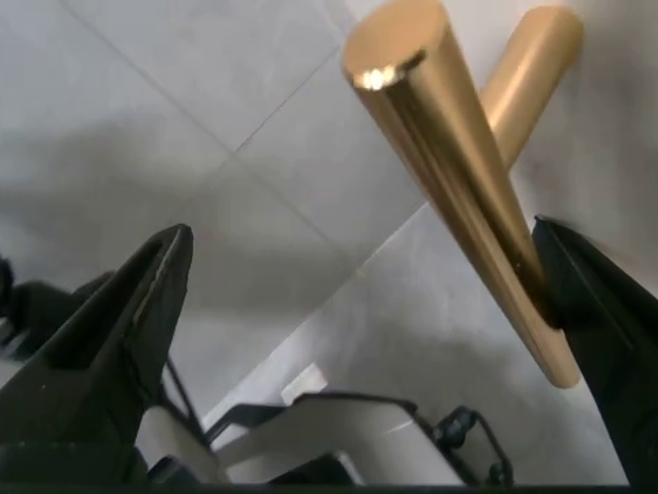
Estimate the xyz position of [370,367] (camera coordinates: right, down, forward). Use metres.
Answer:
(0.079, 0.227, 0.843)

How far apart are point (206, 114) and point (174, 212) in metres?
0.164

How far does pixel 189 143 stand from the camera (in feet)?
2.005

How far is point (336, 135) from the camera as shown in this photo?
0.687 m

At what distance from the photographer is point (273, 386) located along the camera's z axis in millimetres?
960

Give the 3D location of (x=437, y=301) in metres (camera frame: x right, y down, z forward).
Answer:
(0.200, 0.099, 0.819)

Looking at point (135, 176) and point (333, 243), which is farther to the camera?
point (333, 243)

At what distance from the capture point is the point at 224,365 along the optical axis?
0.964 m

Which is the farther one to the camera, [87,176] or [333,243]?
[333,243]

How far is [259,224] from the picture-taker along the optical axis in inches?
29.42

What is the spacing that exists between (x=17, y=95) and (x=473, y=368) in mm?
741

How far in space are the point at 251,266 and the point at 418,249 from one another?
32.5cm

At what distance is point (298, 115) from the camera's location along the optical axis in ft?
2.096

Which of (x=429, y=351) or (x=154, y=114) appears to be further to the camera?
(x=429, y=351)

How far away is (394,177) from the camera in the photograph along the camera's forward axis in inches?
31.41

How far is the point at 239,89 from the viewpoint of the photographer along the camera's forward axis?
58.4 centimetres

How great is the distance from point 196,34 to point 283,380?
68.8cm

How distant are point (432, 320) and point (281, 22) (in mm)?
546

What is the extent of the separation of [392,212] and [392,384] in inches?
12.57

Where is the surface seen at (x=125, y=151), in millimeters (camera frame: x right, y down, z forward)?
(-268, -126, 585)

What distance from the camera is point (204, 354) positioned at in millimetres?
915
